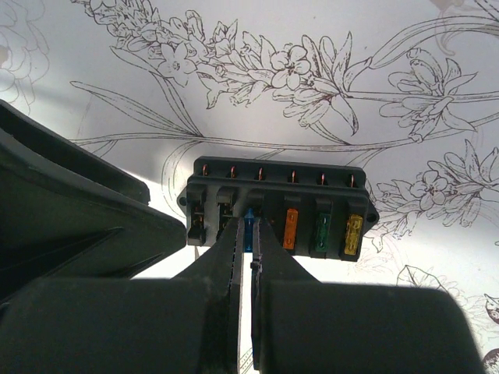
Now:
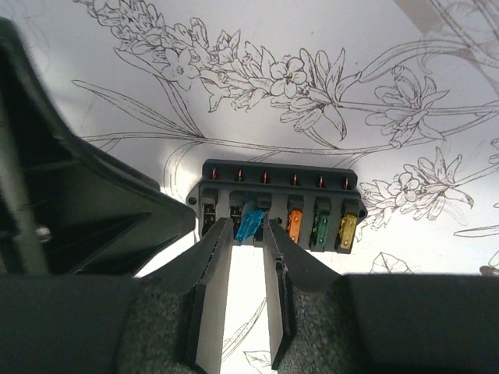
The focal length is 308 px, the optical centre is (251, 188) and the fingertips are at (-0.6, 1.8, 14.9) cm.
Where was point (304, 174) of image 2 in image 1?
[305, 171]
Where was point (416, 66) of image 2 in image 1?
[436, 47]
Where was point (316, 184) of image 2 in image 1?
[318, 181]
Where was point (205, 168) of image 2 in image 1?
[196, 165]
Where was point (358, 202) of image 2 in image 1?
[364, 201]
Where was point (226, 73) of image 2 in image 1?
[224, 66]
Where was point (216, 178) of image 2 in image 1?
[206, 174]
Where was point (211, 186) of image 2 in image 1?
[199, 182]
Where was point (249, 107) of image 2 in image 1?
[249, 101]
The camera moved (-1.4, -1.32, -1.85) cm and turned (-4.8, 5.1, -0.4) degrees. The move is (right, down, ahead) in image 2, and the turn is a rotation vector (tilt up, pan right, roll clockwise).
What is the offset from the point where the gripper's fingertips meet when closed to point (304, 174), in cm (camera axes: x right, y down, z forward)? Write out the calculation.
In image 1: (305, 171)
Lens distortion: small
With the camera's turn undone = (305, 171) rotated by (4.8, -5.1, 0.4) degrees = (278, 146)
Parallax in y = 146 - 174 = -28 px
Pixels from centre = 146 - 188 = -42 px
Depth = (focal length * move down - pixels from centre * move ahead) / parallax = (308 * (-1.32) - (-42) * (-1.85)) / (-28) = (-406.56 - 77.7) / (-28) = -484.26 / (-28) = 17.3 cm
Right of the camera = (x - centre x) * depth / focal length = (304 - 251) * 17.3 / 308 = 3.0 cm
Down from the camera = (y - centre y) * depth / focal length = (174 - 188) * 17.3 / 308 = -0.8 cm
From the fingertips = (right, down, depth) - fingertips = (3.0, -0.8, 17.3) - (-0.6, 1.8, 14.9) = (3.6, -2.6, 2.4) cm
Between the fingers? no
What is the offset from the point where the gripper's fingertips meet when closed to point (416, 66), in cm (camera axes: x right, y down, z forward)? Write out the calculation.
In image 1: (436, 47)
Lens distortion: small
With the camera's turn undone = (436, 47) rotated by (4.8, -5.1, 0.4) degrees = (408, 24)
Parallax in y = 24 - 66 = -42 px
Pixels from centre = 24 - 188 = -164 px
Depth = (focal length * move down - pixels from centre * move ahead) / parallax = (308 * (-1.32) - (-164) * (-1.85)) / (-42) = (-406.56 - 303.4) / (-42) = -709.96 / (-42) = 16.9 cm
Right of the camera: about 9.2 cm
Down from the camera: about -6.8 cm
From the fingertips = (right, down, depth) - fingertips = (9.2, -6.8, 16.9) - (-0.6, 1.8, 14.9) = (9.8, -8.6, 2.0) cm
Between the fingers? no
